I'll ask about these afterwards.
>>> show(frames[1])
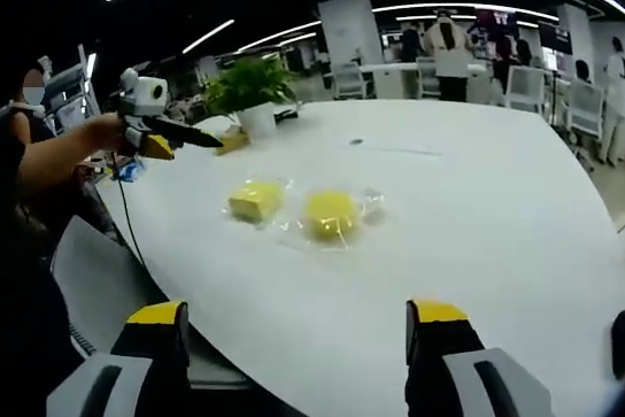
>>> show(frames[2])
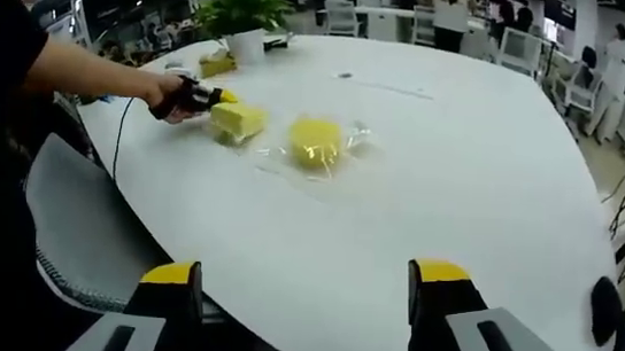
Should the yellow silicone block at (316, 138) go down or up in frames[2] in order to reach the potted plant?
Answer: up
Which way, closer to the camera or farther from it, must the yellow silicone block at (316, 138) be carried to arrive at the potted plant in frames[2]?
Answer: farther
